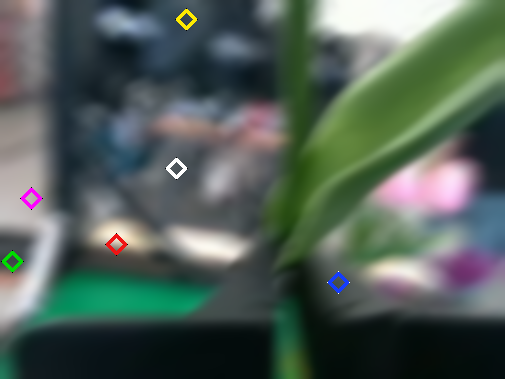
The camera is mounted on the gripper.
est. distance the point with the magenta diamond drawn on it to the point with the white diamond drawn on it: 1.352 metres
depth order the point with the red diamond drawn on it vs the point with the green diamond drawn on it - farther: The point with the red diamond drawn on it
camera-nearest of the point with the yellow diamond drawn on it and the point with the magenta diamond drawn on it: The point with the yellow diamond drawn on it
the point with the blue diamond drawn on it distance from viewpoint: 0.069 metres
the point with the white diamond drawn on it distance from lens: 1.948 metres
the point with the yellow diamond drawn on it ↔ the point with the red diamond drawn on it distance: 0.550 metres
